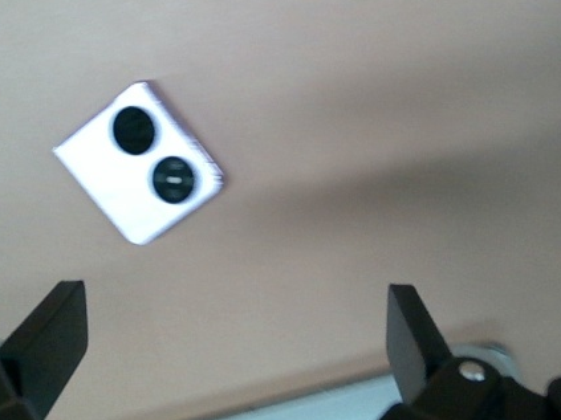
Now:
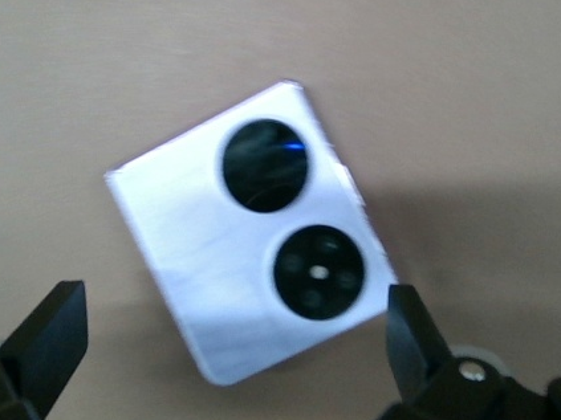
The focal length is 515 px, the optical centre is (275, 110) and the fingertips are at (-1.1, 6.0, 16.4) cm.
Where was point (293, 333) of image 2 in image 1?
[168, 212]
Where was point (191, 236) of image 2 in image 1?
[107, 173]
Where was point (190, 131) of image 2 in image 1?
[90, 120]
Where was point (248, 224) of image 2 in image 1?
[134, 161]
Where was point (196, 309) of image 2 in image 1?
[116, 211]
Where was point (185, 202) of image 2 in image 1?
[99, 156]
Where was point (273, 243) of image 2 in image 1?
[148, 169]
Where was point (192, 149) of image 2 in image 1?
[93, 129]
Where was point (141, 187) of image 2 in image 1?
[75, 153]
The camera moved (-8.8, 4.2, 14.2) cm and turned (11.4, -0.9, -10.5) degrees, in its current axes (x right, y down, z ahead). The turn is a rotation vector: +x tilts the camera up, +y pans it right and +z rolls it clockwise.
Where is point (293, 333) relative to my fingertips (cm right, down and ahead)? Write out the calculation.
Same point in image 1: (168, 212)
Lens distortion: small
Corrected for the turn = (168, 212) rotated by (-11.4, 0.9, 10.5) degrees = (143, 301)
Parallax in x = 143 - 293 = -150 px
Pixels from centre = 143 - 275 = -132 px
Depth = (focal length * move right - pixels from centre * move ahead) / parallax = (515 * (-8.8) - (-132) * 14.2) / (-150) = (-4532 - (-1874.4)) / (-150) = -2657.6 / (-150) = 17.7 cm
Right of the camera = (x - centre x) * depth / focal length = (293 - 275) * 17.7 / 515 = 0.6 cm
Down from the camera = (y - centre y) * depth / focal length = (333 - 110) * 17.7 / 515 = 7.7 cm
Offset = (right, down, depth) - fingertips = (0.6, 7.7, 17.7) - (-1.1, 6.0, 16.4) = (1.7, 1.7, 1.3) cm
Would the fingertips close on that exact spot? no
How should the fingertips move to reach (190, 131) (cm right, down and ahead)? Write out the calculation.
Same point in image 1: (90, 120)
Lens distortion: small
Corrected for the turn = (90, 120) rotated by (-11.4, 0.9, 10.5) degrees = (88, 189)
Parallax in x = 88 - 190 = -102 px
Pixels from centre = 88 - 275 = -187 px
Depth = (focal length * move right - pixels from centre * move ahead) / parallax = (515 * (-8.8) - (-187) * 14.2) / (-102) = (-4532 - (-2655.4)) / (-102) = -1876.6 / (-102) = 18.4 cm
Right of the camera = (x - centre x) * depth / focal length = (190 - 275) * 18.4 / 515 = -3.0 cm
Down from the camera = (y - centre y) * depth / focal length = (131 - 110) * 18.4 / 515 = 0.8 cm
Offset = (right, down, depth) - fingertips = (-3.0, 0.8, 18.4) - (-1.1, 6.0, 16.4) = (-1.9, -5.2, 2.0) cm
Would the fingertips close on that exact spot? no
